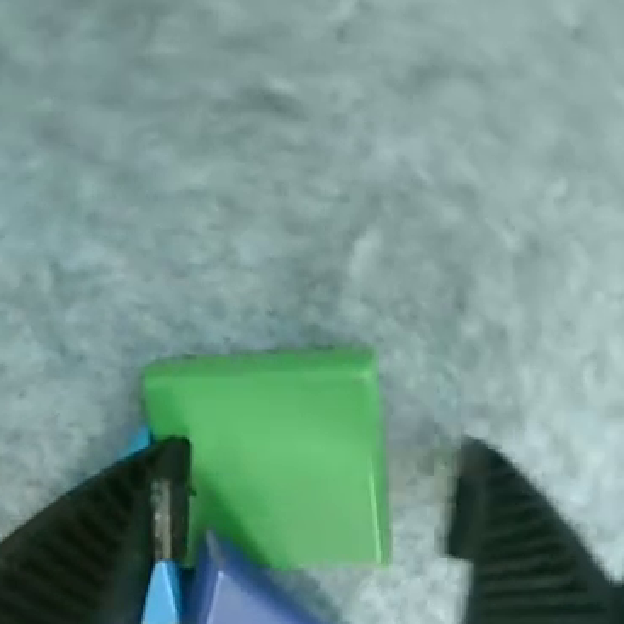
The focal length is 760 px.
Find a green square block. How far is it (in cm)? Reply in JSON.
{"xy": [281, 427], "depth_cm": 11.2}
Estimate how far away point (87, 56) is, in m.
0.099
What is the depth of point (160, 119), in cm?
10.2
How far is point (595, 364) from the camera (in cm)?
11.4
